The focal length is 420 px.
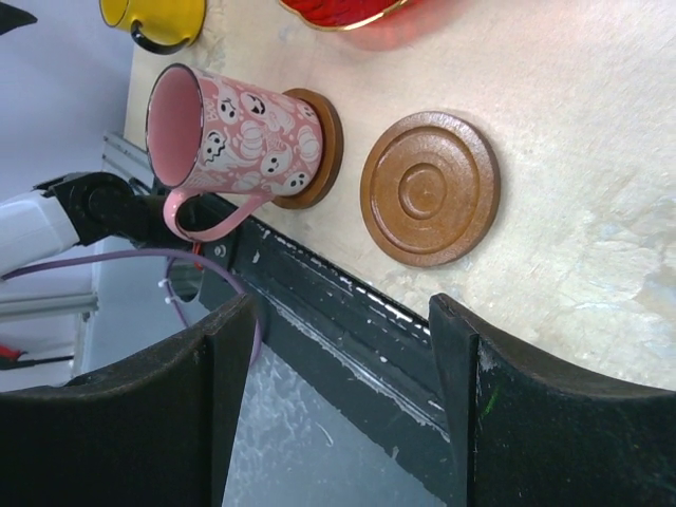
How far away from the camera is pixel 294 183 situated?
1.150ft

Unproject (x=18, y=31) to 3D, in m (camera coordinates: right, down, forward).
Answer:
(-0.435, -0.303, 0.547)

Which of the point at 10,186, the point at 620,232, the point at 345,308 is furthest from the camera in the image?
the point at 10,186

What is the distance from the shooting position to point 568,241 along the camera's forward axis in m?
0.25

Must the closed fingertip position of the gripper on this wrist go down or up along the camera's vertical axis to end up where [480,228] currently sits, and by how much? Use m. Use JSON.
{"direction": "up", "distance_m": 0.036}

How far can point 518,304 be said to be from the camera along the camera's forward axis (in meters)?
0.27

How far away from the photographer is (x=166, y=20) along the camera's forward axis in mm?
449

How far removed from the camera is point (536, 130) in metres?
0.25

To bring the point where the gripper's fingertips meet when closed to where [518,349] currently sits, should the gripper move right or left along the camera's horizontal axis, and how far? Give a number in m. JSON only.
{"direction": "right", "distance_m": 0.040}

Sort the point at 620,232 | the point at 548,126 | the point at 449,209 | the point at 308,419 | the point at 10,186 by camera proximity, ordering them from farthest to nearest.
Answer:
the point at 10,186
the point at 308,419
the point at 449,209
the point at 548,126
the point at 620,232

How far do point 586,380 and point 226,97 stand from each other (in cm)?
27.6

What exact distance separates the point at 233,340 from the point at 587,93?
0.24 m

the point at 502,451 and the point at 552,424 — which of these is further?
the point at 502,451

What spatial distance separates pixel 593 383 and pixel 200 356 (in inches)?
3.12

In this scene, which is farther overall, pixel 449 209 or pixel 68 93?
pixel 68 93

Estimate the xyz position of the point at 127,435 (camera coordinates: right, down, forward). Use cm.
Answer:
(-3.4, 2.7, 6.3)

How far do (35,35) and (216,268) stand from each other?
431 mm

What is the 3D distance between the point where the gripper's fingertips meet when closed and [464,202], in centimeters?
16.0

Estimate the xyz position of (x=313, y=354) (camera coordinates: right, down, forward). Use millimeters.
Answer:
(-29, 88, 382)

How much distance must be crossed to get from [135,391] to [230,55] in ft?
1.52

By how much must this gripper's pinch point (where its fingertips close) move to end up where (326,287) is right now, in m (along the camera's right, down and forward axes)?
(-0.015, 0.010, 0.224)

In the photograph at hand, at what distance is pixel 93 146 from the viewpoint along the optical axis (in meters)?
0.67

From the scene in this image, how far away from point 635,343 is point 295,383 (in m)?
0.28

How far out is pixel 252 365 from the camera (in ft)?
1.45

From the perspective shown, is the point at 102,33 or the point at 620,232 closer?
the point at 620,232

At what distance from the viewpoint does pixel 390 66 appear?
1.048 ft

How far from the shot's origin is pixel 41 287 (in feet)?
2.27
